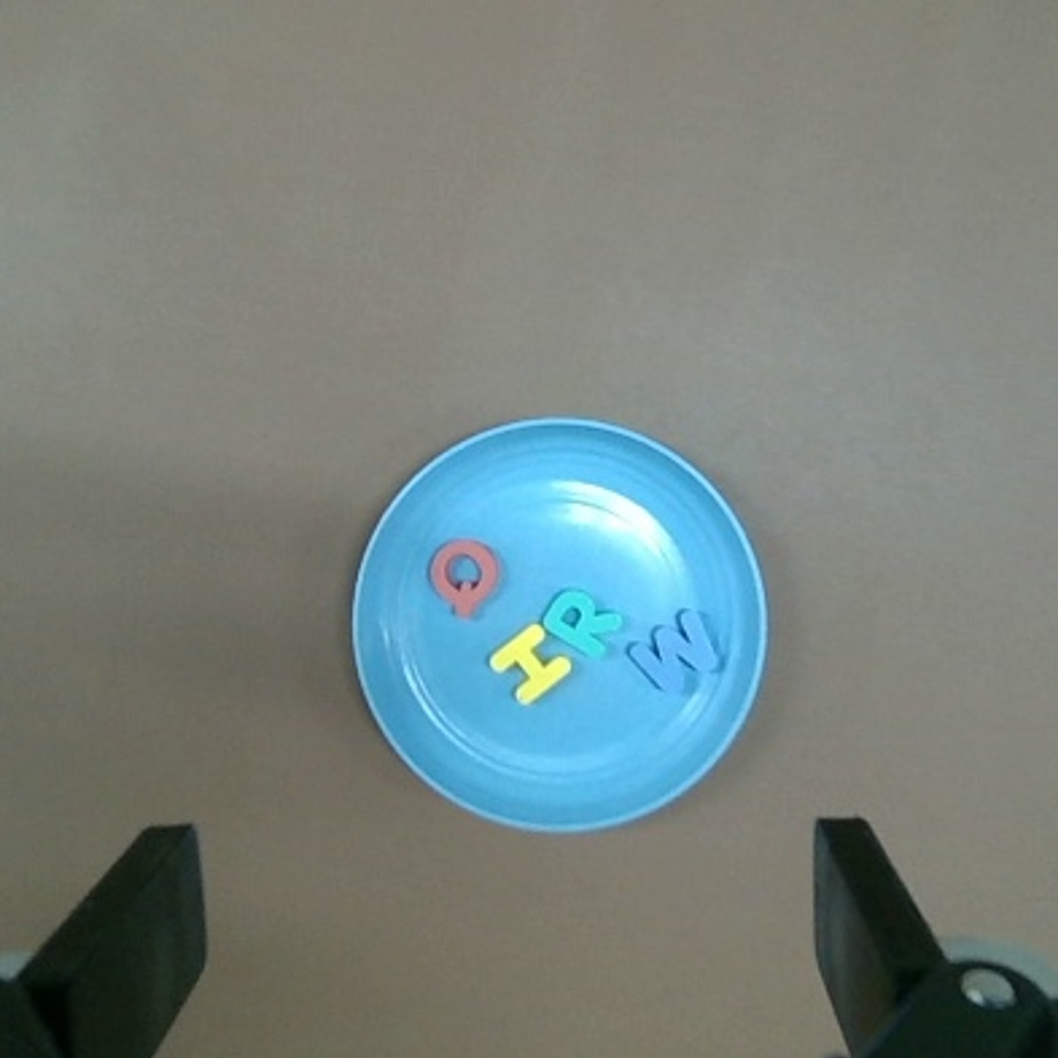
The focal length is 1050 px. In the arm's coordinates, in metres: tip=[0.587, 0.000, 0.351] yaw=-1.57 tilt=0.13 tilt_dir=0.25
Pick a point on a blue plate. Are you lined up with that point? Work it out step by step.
Blue plate: pixel (558, 607)
Spot straight below the gripper: (575, 584)
Error right in the image: about -0.008 m
Error up in the image: about -0.011 m
Image right, in the arm's axes = (cos(yaw), sin(yaw)) = (cos(-1.57), sin(-1.57)) = (0.001, -1.000)
Image up, in the arm's axes = (-sin(yaw), cos(yaw)) = (1.000, 0.001)
Move = error right * image right + error up * image up = -0.008 * (0.001, -1.000) + (-0.011) * (1.000, 0.001) = (-0.011, 0.008) m
Target = tip + move = (0.587, 0.000) + (-0.011, 0.008) = (0.576, 0.008) m
Length of the move = sqrt((-0.011)^2 + 0.008^2) = 0.014 m
Lined up (within 0.02 m)? 0.014 < 0.02, so yes
